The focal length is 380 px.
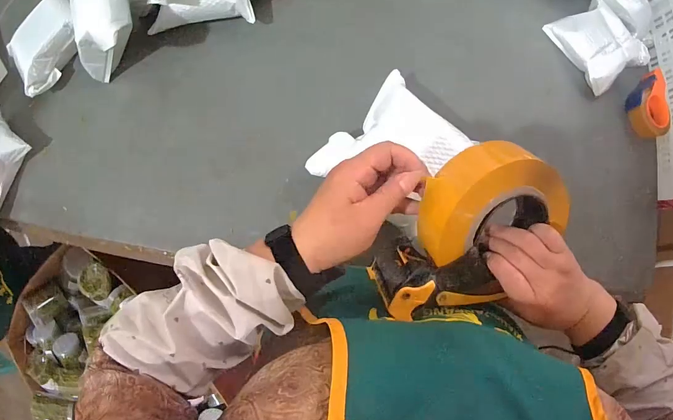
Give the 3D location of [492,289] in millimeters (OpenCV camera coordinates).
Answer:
(144, 75, 328)

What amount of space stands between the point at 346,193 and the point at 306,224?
4.1cm

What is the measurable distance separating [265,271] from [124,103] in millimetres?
526

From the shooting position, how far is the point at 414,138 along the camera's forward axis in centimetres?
52.5

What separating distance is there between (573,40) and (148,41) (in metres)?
0.833

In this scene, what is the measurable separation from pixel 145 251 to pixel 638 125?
1012 mm

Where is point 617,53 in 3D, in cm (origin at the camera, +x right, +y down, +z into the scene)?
(55.2, -31.1, 55.3)

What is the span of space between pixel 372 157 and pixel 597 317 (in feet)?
0.903

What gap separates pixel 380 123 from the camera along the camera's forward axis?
530mm

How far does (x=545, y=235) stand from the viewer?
302 mm

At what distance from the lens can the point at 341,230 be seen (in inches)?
11.75

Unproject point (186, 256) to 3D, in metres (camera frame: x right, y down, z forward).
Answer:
(-0.130, 0.041, 0.310)

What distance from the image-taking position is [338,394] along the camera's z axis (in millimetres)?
194

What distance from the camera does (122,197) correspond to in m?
0.585

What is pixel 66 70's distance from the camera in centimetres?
59.3

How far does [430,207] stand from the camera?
1.033 ft

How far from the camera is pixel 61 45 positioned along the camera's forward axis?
54.0 cm
